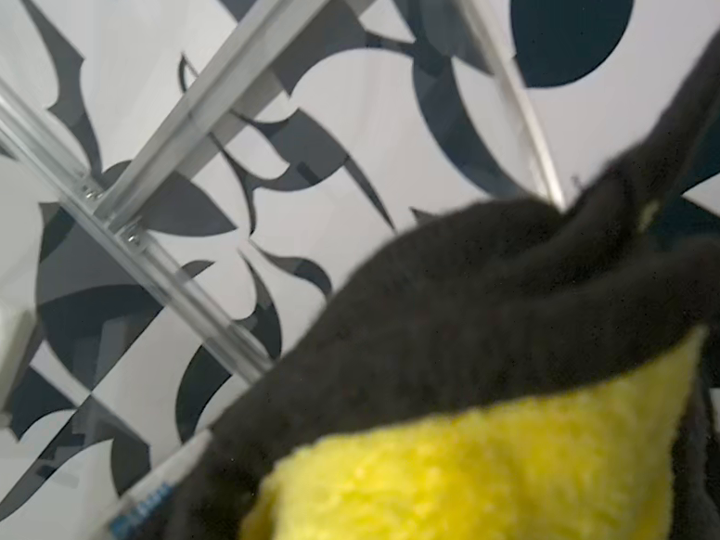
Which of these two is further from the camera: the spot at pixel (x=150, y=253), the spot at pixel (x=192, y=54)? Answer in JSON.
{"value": "spot at pixel (x=150, y=253)"}
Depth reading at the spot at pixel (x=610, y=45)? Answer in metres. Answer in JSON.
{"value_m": 0.361}
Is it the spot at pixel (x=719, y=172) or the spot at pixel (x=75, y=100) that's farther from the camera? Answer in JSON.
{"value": "spot at pixel (x=75, y=100)"}
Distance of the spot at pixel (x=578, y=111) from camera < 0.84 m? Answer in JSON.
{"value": true}
